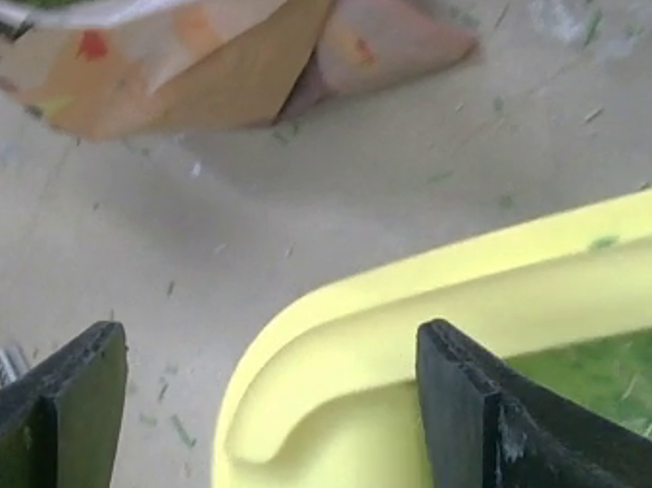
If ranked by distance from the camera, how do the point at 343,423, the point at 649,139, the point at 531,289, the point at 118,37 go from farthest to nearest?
the point at 649,139 → the point at 118,37 → the point at 343,423 → the point at 531,289

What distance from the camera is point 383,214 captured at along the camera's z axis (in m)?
0.33

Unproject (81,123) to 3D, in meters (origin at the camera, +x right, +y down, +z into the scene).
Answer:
(-0.095, -0.047, 0.287)

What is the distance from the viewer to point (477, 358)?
0.12m

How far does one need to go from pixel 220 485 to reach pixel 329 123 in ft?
0.56

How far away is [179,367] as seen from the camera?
37.4cm

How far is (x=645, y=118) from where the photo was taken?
287 mm

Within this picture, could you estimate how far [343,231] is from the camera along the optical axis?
1.115ft

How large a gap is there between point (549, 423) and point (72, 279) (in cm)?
36.3

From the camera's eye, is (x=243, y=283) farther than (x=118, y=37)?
Yes

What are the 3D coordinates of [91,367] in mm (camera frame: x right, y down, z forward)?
(-37, 20, 117)

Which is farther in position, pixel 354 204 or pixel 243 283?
pixel 243 283

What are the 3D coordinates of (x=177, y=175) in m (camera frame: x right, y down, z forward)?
(-0.077, -0.035, 0.387)

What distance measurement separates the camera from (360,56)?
0.31m

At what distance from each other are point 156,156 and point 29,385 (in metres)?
0.30

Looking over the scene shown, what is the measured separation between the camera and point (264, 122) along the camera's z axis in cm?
33.7

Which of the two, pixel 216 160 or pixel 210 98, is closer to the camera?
pixel 210 98

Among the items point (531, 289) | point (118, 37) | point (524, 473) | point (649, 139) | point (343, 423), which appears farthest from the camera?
point (649, 139)

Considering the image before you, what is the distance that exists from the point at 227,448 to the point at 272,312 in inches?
4.43

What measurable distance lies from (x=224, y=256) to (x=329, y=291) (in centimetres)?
13.1

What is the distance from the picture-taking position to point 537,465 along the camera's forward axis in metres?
0.08

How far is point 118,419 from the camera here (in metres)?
0.14
